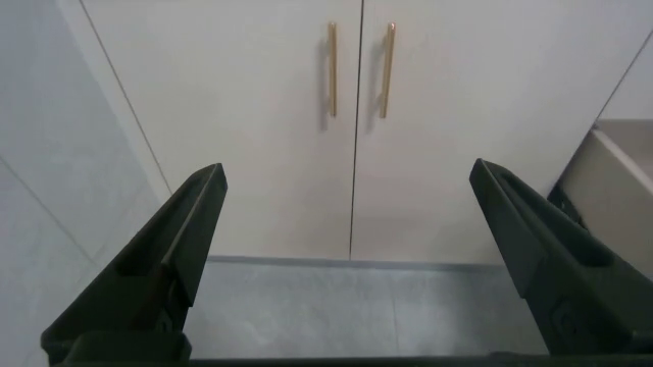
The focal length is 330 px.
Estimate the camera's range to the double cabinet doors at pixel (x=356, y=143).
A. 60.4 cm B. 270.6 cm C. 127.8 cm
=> A. 60.4 cm
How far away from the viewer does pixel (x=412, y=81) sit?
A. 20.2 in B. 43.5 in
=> A. 20.2 in
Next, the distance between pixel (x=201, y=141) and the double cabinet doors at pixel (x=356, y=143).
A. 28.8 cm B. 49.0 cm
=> A. 28.8 cm
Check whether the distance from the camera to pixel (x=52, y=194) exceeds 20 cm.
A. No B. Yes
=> B. Yes
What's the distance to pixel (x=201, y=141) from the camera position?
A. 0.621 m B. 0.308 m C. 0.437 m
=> A. 0.621 m
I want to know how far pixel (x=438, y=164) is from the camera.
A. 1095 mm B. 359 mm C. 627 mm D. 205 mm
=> C. 627 mm
